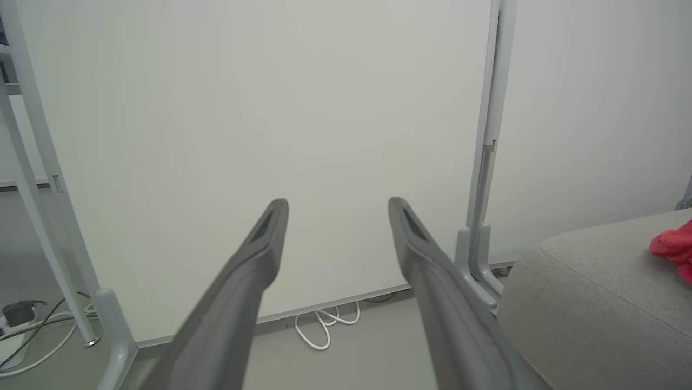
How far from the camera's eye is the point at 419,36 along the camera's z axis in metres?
0.606

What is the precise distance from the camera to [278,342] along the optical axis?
72.0 cm

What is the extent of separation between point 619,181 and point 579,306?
872 mm

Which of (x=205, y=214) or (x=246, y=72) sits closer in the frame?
(x=246, y=72)

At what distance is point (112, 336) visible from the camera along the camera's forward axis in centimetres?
59.2

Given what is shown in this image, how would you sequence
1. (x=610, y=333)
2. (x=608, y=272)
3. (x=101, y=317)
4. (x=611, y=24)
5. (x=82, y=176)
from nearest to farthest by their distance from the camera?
(x=610, y=333) < (x=608, y=272) < (x=82, y=176) < (x=101, y=317) < (x=611, y=24)

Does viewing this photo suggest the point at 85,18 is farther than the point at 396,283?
No

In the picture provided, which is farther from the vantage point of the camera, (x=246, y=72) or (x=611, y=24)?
(x=611, y=24)

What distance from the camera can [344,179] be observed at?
657 mm

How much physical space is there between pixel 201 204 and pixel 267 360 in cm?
43.4

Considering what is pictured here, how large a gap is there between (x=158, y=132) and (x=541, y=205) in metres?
1.110

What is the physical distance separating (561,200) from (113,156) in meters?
1.278

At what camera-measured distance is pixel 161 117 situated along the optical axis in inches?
20.20

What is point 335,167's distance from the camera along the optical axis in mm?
642

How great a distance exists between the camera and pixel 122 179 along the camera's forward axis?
52.5 cm

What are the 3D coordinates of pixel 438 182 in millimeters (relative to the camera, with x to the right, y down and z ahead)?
(257, -10, 736)

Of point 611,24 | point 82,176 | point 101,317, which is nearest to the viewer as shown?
point 82,176

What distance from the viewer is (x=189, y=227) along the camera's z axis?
0.588 metres

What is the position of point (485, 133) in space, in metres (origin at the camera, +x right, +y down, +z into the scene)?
(0.391, -0.149, 0.739)

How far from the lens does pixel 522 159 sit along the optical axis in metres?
0.795

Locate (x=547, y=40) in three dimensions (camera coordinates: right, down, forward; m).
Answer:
(0.547, -0.395, 0.695)

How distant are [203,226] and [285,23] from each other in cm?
47.0

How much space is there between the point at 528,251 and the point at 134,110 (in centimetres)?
85.3
